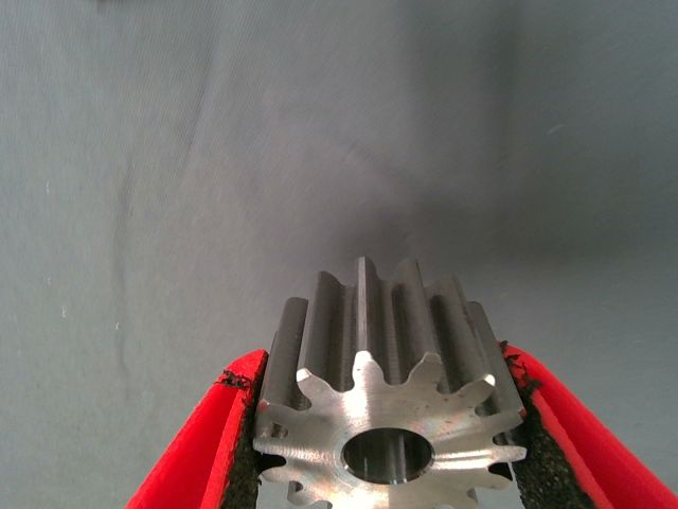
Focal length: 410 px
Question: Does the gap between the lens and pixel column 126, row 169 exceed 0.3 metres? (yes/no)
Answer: no

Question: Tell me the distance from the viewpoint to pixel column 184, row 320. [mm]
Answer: about 164 millimetres

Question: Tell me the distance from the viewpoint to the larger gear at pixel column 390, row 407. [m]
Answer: about 0.071 metres

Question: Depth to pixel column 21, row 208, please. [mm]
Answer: about 138 millimetres

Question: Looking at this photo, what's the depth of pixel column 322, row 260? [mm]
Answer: about 153 millimetres

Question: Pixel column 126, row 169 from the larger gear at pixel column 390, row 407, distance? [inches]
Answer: about 4.5 inches

